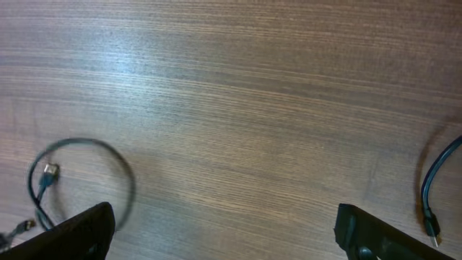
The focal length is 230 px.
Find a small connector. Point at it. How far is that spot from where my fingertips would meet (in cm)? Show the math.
Where the fingertips would meet: pixel (228, 215), depth ≈ 9.5 cm
Small connector: pixel (430, 221), depth ≈ 24.4 cm
Forward = object depth − fingertip depth = 24.4 − 9.5 = 14.9 cm
Right of the fingertips ≈ 21.3 cm
Down from the fingertips ≈ 6.2 cm
Distance = √(forward² + right² + down²) = √(14.9² + 21.3² + 6.2²) = 26.7 cm
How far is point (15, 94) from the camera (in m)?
0.33
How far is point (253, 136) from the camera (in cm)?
27.2
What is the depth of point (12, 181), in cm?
35.5
